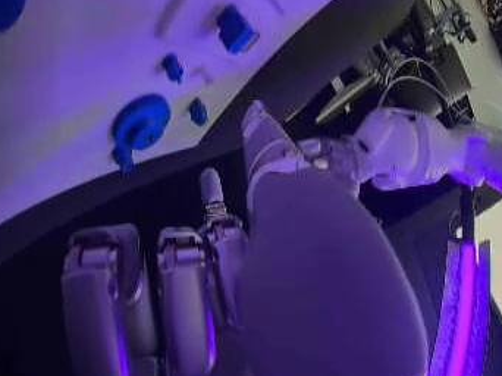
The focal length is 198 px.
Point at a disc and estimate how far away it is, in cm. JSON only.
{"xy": [140, 125], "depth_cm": 15.8}
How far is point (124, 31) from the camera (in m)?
0.084
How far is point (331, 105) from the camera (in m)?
1.508
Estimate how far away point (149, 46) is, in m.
0.110
